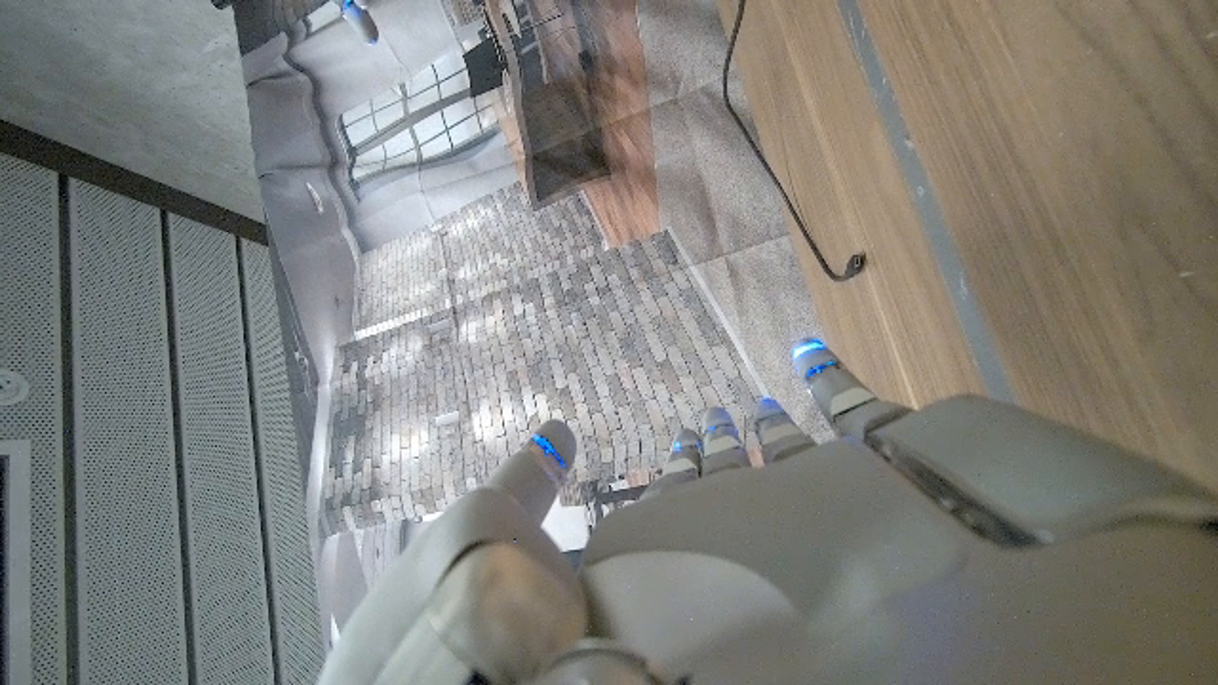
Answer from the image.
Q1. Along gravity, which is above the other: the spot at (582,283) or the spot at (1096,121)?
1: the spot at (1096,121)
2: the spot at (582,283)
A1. 2

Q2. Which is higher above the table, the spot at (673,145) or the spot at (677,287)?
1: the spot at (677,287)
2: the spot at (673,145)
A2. 1

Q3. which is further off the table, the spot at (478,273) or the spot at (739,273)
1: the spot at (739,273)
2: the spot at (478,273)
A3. 2

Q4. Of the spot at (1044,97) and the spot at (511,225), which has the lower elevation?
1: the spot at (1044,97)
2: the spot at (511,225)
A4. 1

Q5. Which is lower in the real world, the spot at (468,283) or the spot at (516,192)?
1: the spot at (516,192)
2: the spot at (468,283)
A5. 1

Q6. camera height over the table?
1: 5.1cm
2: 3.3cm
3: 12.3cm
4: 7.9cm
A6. 3

